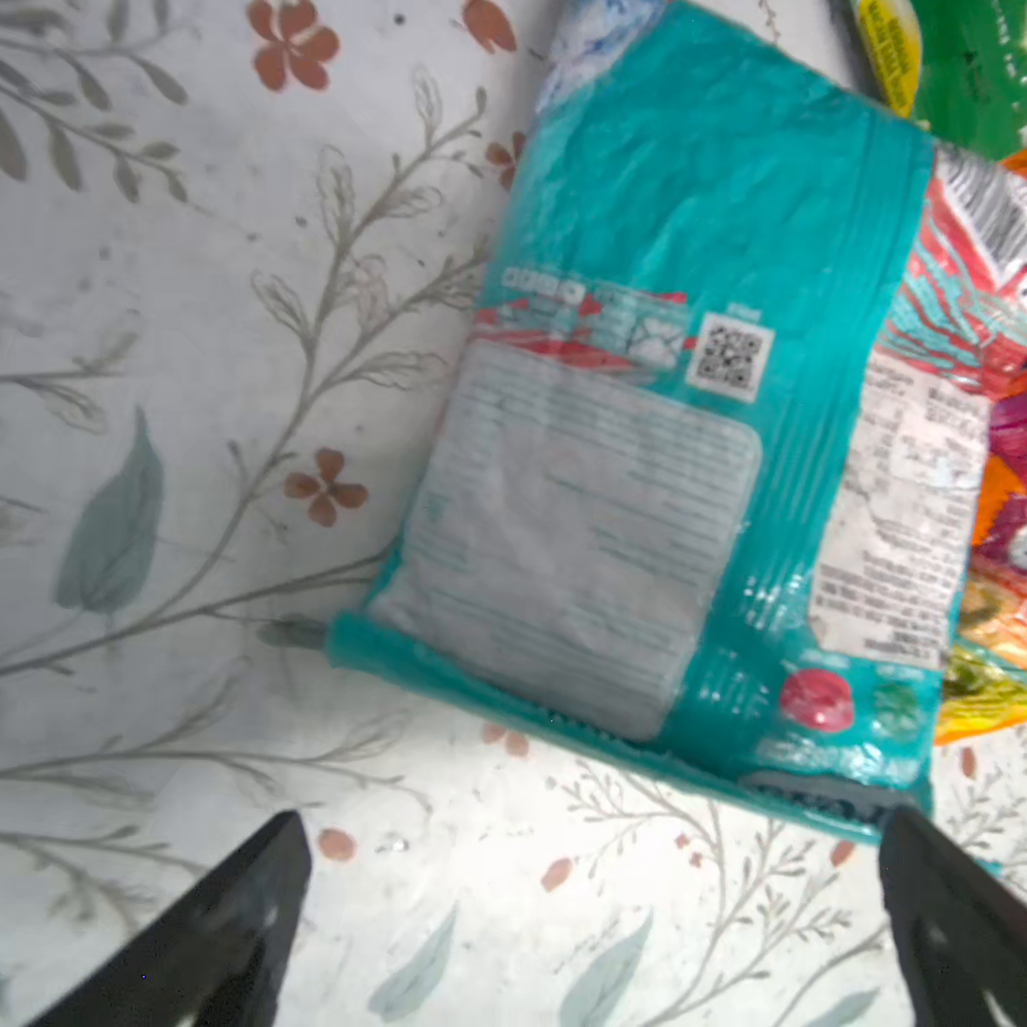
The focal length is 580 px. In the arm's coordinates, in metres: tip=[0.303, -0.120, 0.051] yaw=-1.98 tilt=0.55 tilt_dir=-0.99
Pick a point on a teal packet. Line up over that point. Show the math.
Teal packet: pixel (658, 400)
Spot straight below the gripper: (532, 750)
Error right in the picture ≈ 0.014 m
Error up in the picture ≈ 0.069 m
Picture right, in the arm's axes = (cos(yaw), sin(yaw)) = (cos(-1.98), sin(-1.98)) = (-0.398, -0.917)
Picture up, in the arm's axes = (-sin(yaw), cos(yaw)) = (0.917, -0.398)
Move = error right × picture right + error up × picture up = 0.014 × (-0.398, -0.917) + 0.069 × (0.917, -0.398) = (0.058, -0.040) m
Goal = tip + move = (0.303, -0.120) + (0.058, -0.040) = (0.361, -0.160) m
Distance to move = √(0.058² + (-0.040)²) = 0.070 m
Lined up already (within 0.02 m)? 0.070 ≥ 0.02, so no
